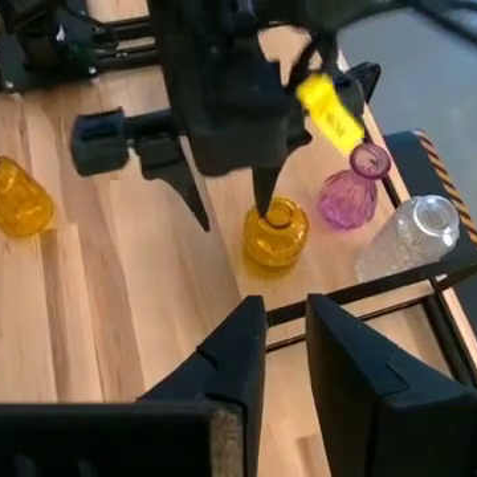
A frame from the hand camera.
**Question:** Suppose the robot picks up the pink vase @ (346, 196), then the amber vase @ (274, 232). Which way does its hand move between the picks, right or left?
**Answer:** Left.

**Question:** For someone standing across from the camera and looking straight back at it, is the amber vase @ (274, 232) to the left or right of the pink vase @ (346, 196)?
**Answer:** Right.

